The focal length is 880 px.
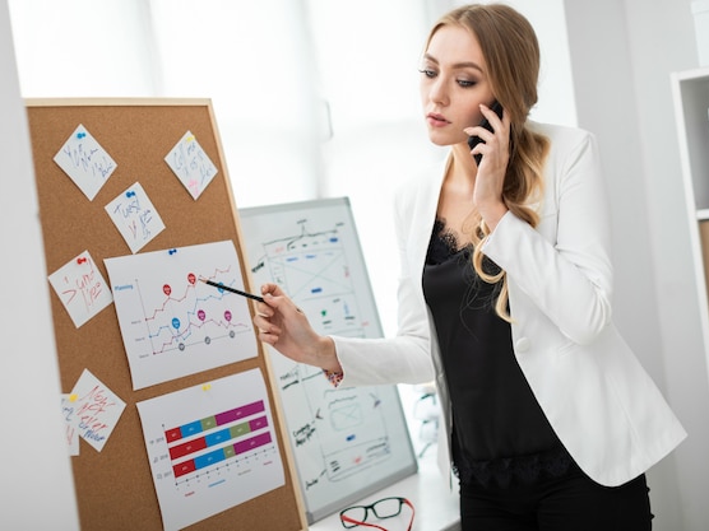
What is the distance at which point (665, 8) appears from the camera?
2911 millimetres

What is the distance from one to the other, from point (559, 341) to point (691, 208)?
40.9 inches

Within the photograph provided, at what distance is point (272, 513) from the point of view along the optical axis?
1.91 meters

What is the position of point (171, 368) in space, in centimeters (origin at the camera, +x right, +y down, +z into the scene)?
(-38, 21, 181)

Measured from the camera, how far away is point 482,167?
1.66 meters

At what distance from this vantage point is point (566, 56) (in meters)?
2.74

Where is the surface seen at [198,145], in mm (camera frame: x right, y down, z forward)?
(-348, -267, 1956)

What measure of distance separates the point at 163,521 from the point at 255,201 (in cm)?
125

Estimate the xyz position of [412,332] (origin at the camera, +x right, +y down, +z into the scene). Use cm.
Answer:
(13, 15, 195)

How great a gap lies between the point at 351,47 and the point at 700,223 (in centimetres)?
130

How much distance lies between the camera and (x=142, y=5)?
245 centimetres

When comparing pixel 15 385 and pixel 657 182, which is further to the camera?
pixel 657 182

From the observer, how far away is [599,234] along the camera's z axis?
164 cm

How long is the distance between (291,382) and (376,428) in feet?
1.13

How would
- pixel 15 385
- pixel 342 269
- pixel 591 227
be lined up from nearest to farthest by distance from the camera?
pixel 15 385
pixel 591 227
pixel 342 269

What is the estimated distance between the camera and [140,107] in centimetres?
187

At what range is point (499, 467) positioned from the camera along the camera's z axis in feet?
5.69

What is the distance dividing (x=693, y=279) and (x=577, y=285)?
152cm

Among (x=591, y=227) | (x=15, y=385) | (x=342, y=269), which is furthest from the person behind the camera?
(x=342, y=269)

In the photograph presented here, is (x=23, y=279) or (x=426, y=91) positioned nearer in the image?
(x=23, y=279)

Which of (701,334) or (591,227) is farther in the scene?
(701,334)

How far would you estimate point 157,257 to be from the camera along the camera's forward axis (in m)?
1.82

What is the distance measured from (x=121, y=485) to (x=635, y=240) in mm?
1911
